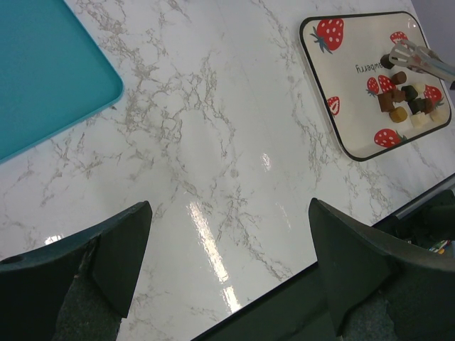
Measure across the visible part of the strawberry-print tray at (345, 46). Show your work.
Actual span ≈ 26.9 cm
Opposite edges: (352, 14), (402, 144)
Apparent span = √((402 − 352)² + (144 − 14)²) = 139 px
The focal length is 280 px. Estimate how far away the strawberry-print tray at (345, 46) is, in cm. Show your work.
Distance from the camera = focal length × actual span ÷ apparent span = 280 × 26.9 ÷ 139 = 54.2 cm
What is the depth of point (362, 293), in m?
0.088
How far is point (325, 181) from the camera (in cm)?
45.2
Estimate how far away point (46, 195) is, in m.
0.297
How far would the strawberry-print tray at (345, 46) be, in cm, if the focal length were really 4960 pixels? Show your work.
Distance from the camera = focal length × actual span ÷ apparent span = 4960 × 26.9 ÷ 139 = 959.9 cm
